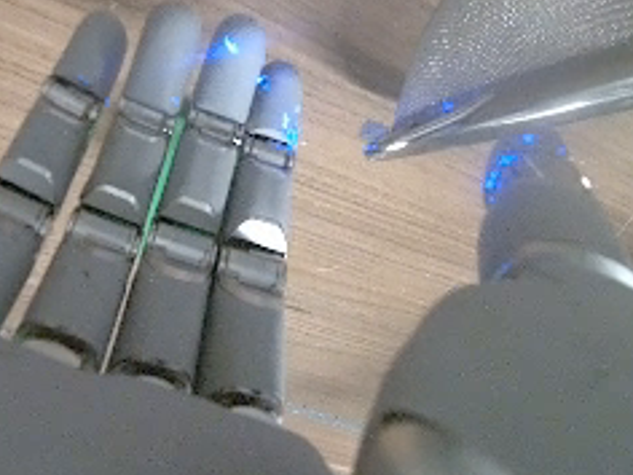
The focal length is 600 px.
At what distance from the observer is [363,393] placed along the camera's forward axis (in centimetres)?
47.5

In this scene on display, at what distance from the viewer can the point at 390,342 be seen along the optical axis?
41.7 cm

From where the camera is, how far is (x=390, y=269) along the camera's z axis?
0.352 metres

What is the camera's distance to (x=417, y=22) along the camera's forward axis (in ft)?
0.756

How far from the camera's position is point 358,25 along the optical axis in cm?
22.9

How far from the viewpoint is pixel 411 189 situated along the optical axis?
0.301m

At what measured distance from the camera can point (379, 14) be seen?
0.226 m

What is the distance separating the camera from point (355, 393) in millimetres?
475
